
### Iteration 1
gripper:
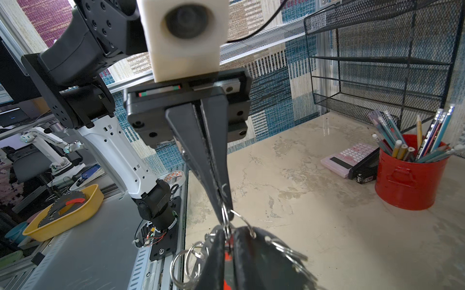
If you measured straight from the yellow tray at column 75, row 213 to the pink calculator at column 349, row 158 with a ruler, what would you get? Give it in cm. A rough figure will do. 97 cm
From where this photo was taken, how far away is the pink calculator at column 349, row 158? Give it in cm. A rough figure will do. 47 cm
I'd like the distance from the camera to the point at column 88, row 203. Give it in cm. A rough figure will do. 65 cm
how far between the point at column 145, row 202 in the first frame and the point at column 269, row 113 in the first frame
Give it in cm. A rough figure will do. 61 cm

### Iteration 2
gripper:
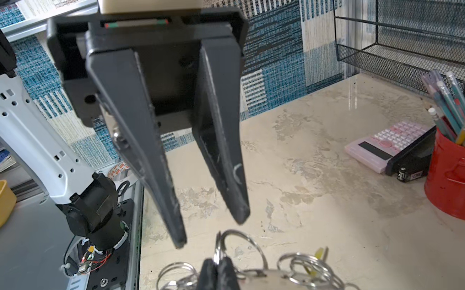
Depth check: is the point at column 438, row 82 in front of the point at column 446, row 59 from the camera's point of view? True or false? true
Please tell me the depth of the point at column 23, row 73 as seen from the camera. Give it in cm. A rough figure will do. 57 cm
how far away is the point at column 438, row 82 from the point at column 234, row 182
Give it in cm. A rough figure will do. 39 cm
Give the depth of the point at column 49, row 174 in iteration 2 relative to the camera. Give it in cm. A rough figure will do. 36 cm

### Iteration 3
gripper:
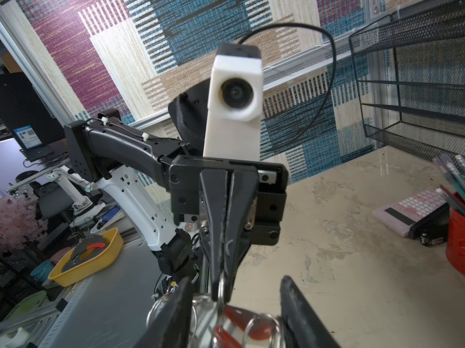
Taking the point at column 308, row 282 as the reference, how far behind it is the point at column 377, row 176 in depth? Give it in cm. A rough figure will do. 17 cm

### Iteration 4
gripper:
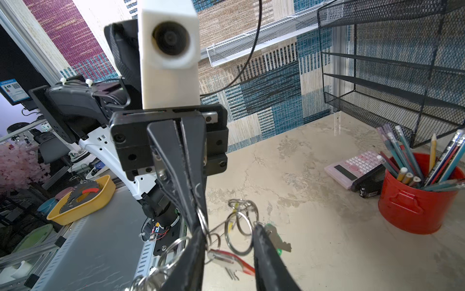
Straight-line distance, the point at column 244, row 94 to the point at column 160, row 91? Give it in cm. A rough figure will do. 60 cm
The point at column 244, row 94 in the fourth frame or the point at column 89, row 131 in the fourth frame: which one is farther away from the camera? the point at column 244, row 94 in the fourth frame
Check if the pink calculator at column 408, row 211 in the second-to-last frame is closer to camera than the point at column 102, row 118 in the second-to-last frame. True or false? false
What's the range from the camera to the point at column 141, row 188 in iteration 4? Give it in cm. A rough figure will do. 43 cm
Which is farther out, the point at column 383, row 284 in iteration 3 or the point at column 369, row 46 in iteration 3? the point at column 369, row 46 in iteration 3
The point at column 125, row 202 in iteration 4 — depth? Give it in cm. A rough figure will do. 70 cm
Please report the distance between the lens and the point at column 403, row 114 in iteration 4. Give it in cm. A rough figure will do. 48 cm
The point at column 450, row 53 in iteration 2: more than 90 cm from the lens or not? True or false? false
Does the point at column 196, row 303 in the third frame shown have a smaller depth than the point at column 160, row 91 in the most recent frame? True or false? true
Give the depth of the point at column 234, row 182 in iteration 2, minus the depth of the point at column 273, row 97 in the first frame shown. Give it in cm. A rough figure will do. -64 cm
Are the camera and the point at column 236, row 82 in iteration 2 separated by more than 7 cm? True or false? true
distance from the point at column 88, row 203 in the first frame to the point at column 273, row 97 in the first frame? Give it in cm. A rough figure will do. 88 cm
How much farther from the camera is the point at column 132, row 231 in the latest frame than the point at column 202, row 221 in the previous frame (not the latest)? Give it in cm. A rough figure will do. 42 cm
